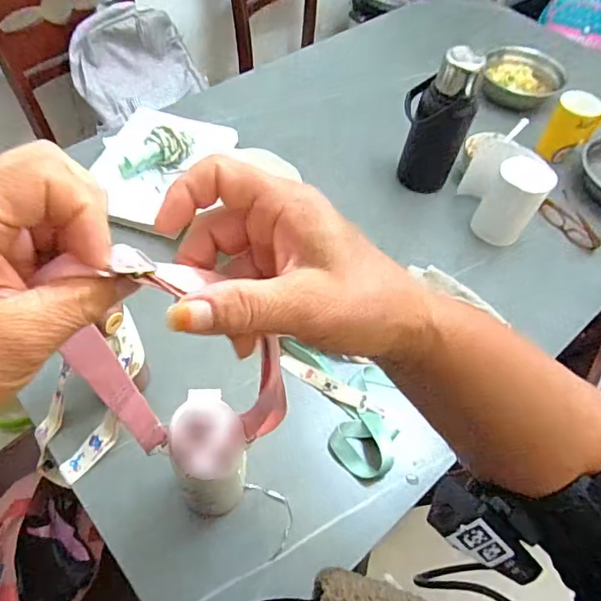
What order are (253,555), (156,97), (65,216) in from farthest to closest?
(156,97) > (253,555) > (65,216)

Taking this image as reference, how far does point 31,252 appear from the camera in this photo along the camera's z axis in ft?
0.682

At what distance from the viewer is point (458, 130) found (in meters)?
0.829

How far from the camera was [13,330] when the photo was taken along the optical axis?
17.2cm

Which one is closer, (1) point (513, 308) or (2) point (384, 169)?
(1) point (513, 308)

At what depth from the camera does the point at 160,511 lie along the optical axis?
590mm

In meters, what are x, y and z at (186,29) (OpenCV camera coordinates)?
(-0.371, -0.875, 1.568)

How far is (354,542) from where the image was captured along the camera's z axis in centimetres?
59.4

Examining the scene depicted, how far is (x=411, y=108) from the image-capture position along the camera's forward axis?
2.817 ft

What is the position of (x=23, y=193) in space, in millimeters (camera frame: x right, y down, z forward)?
(-98, -38, 165)

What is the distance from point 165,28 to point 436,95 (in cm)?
85.3

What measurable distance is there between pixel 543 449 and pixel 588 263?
2.422ft

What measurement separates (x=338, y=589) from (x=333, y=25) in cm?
192.4

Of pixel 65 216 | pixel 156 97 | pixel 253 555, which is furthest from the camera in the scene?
pixel 156 97

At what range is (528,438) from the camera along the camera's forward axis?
0.257 metres

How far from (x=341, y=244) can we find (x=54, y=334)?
0.126 metres

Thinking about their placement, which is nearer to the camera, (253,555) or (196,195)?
(196,195)

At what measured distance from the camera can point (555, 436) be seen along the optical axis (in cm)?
25.0

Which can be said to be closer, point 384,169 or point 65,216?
point 65,216

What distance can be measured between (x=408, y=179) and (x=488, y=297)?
264mm

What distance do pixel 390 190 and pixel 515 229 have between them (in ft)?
0.792

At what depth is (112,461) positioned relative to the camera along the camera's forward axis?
612 mm

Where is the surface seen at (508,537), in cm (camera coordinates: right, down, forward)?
(11.6, 13.2, 27.8)
